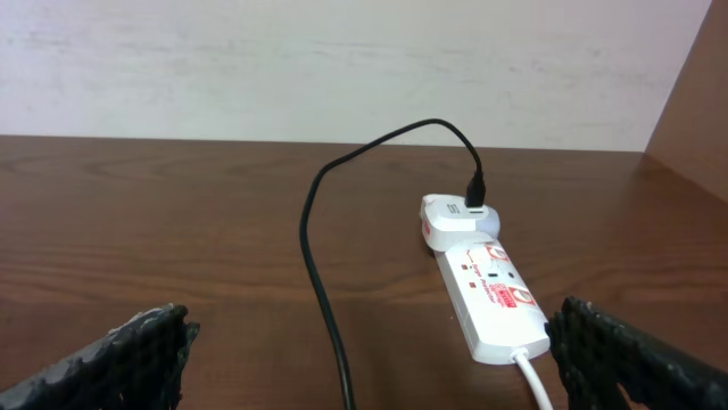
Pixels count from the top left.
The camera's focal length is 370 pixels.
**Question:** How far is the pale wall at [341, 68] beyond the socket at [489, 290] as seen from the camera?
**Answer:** approx. 25.3cm

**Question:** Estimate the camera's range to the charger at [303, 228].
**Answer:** approx. 40.5cm

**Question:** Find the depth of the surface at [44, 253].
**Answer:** approx. 36.0cm

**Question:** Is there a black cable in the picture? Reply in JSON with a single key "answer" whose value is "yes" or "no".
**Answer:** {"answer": "yes"}

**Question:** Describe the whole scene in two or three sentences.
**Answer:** A white power strip with red markings lies on a brown wood-grain surface, with a white adapter at its far end and a black cable plugged into the adapter. A pale wall stands behind, and a brown panel rises at the right. Dark, textured gripper fingers reach in from the lower left and lower right.

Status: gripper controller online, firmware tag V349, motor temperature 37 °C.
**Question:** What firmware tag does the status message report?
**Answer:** The firmware tag is V349.

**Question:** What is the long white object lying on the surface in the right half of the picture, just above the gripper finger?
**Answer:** It is a power strip.

